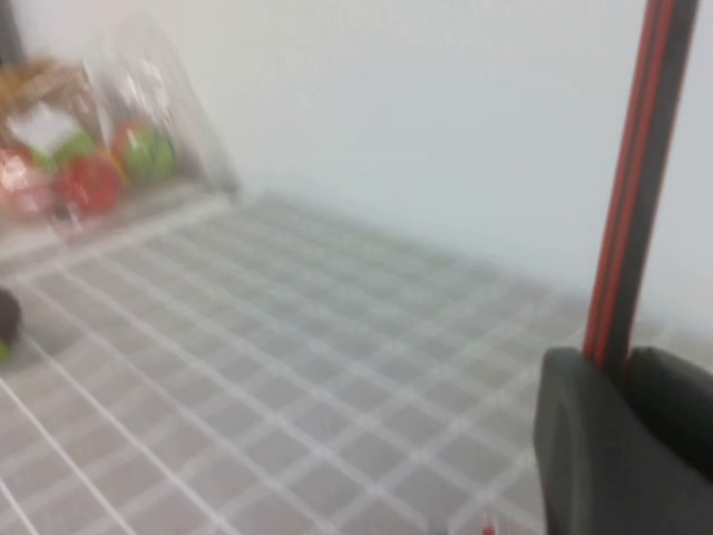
Question: Estimate the distance from the camera to pixel 515,449.
(A) 20 centimetres
(B) 39 centimetres
Answer: (B)

Question: Estimate the distance from the camera to pixel 668,468.
(A) 14 centimetres
(B) 7 centimetres
(C) 3 centimetres
Answer: (B)

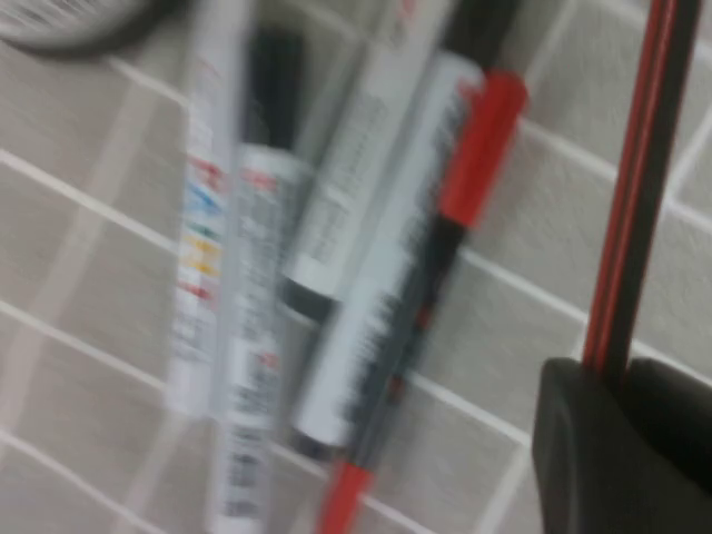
Question: Estimate the distance from the camera to pixel 272,510.
(A) 20 centimetres
(B) 36 centimetres
Answer: (A)

Question: Estimate the distance from the camera to pixel 371,151.
(A) 8 centimetres
(B) 18 centimetres
Answer: (B)

